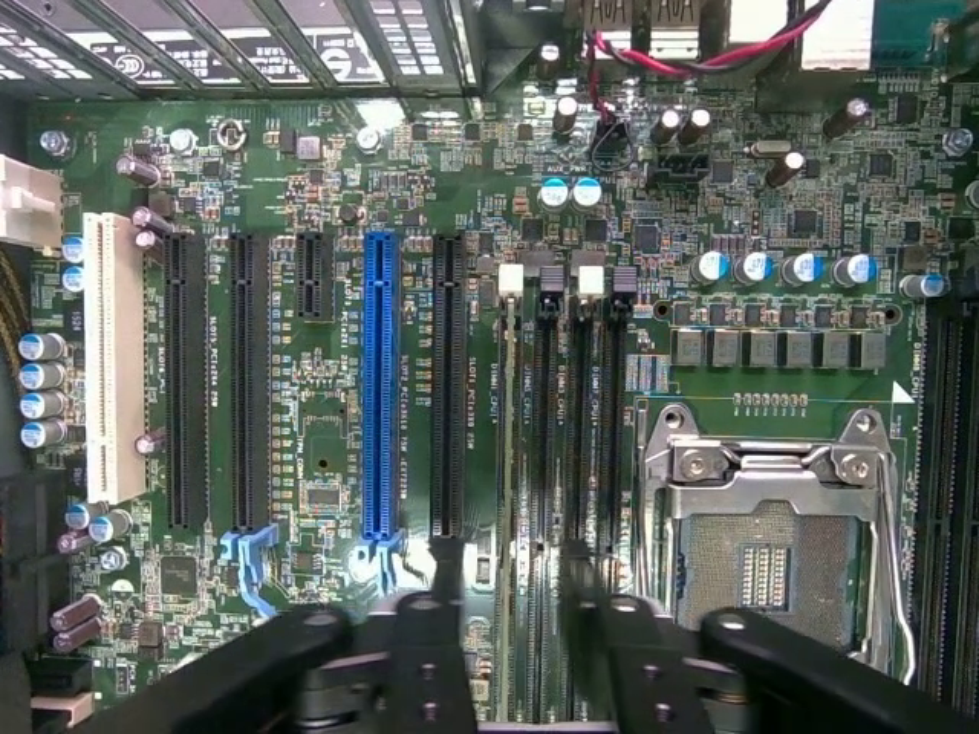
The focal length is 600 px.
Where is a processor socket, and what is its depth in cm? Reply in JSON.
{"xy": [764, 551], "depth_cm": 17.9}
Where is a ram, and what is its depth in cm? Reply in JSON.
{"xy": [508, 493], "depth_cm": 18.3}
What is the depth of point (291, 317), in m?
0.19
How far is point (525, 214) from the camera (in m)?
0.18
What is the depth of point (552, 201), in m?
0.17
